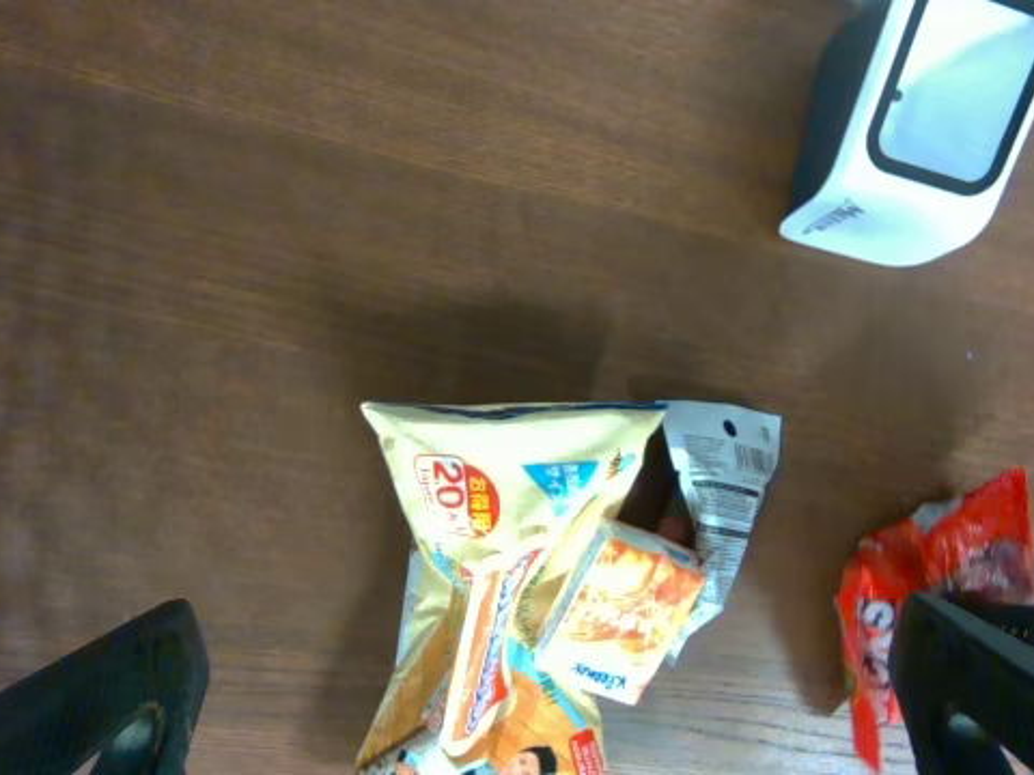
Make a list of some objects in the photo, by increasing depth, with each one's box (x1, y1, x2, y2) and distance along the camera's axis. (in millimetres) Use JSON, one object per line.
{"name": "yellow snack bag", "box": [358, 403, 666, 775], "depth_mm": 278}
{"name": "yellow snack bag", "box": [536, 523, 704, 704], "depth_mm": 307}

